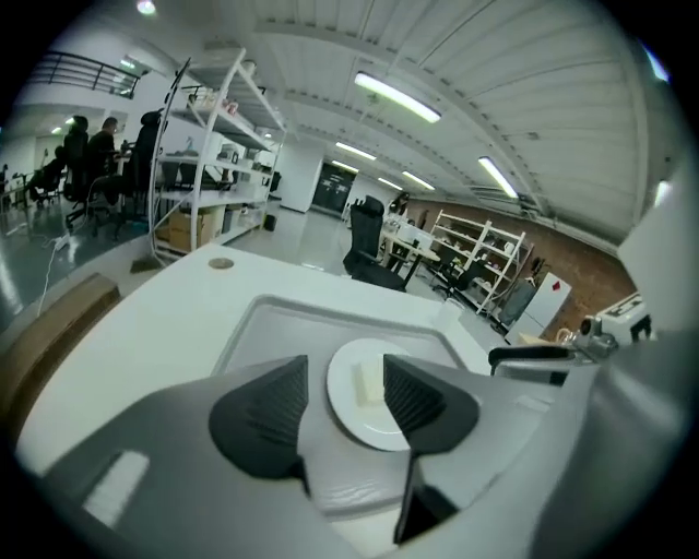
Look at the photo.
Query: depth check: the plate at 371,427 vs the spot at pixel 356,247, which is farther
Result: The spot at pixel 356,247
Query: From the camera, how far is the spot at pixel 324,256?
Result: About 215.3 centimeters
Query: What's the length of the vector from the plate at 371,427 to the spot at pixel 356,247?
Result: About 116.9 centimeters
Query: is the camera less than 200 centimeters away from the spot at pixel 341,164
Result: No
